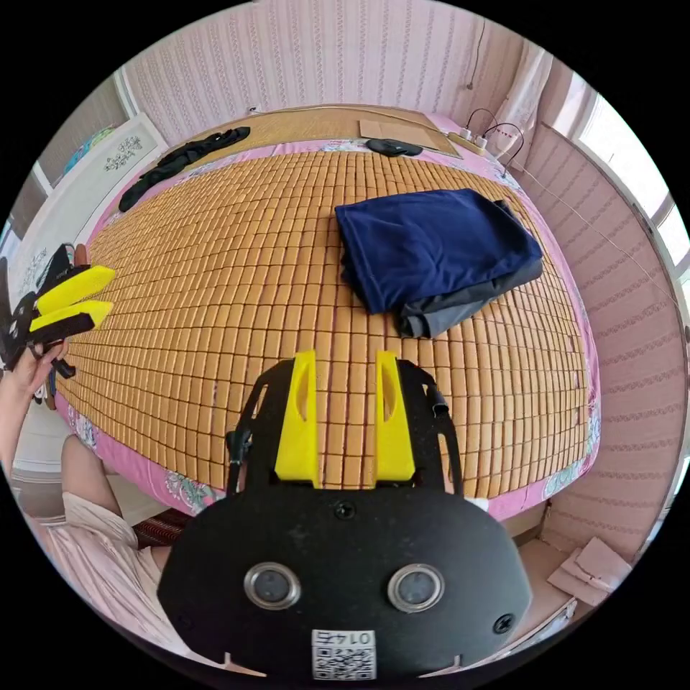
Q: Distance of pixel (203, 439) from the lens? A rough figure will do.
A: 9 inches
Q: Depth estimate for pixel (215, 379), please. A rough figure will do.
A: 10 inches
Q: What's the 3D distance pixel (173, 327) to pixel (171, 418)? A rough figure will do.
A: 6 inches
